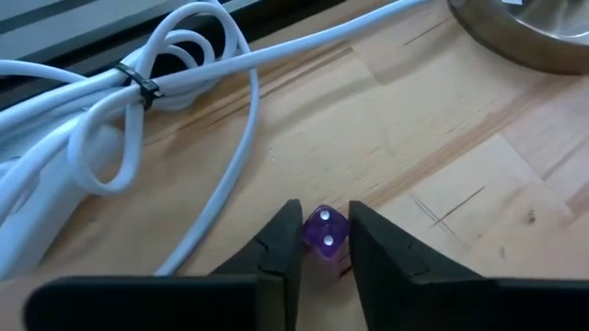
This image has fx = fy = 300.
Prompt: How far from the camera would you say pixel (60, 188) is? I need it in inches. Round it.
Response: 4 in

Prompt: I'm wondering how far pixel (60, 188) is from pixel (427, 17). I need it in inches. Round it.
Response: 7 in

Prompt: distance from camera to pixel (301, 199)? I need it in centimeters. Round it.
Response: 11 cm

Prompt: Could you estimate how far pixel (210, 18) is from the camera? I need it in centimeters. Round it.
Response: 12 cm

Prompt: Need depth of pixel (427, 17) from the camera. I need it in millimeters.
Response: 150 mm

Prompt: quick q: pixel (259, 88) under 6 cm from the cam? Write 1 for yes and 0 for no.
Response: 0

